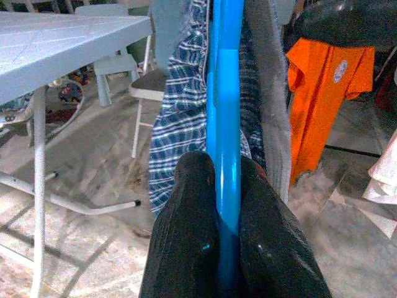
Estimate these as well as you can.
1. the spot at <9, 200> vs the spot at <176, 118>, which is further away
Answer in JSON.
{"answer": "spot at <9, 200>"}
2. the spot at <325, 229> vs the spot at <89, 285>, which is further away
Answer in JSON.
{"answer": "spot at <325, 229>"}
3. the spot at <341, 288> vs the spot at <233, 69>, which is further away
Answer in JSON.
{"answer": "spot at <341, 288>"}
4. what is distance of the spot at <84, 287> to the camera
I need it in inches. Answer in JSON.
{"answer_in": 31}
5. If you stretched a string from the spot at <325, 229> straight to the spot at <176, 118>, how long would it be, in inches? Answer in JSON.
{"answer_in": 40}
